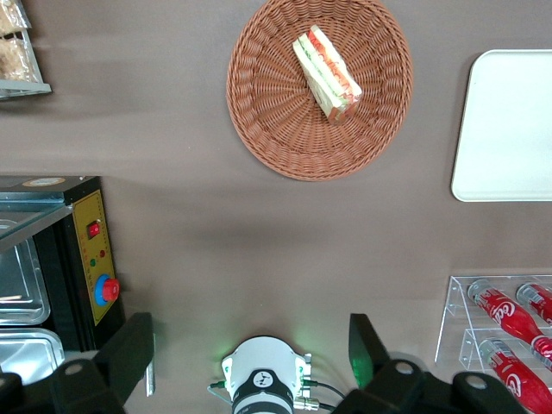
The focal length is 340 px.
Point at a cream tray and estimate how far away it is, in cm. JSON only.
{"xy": [509, 129], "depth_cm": 60.7}
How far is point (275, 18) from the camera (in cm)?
51.2
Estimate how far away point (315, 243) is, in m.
0.676
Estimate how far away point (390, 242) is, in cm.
67.8
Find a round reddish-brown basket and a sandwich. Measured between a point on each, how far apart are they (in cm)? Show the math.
Round reddish-brown basket: at (268, 113), depth ≈ 58.0 cm
Sandwich: at (327, 71), depth ≈ 48.1 cm
Gap in the image plane ≈ 9.3 cm
Depth gap = 58.0 - 48.1 = 9.9 cm
Straight-line distance = √(gap in the image plane² + depth gap²) = √(9.3² + 9.9²) = 13.6 cm
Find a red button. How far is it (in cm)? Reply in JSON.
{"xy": [94, 229], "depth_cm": 59.3}
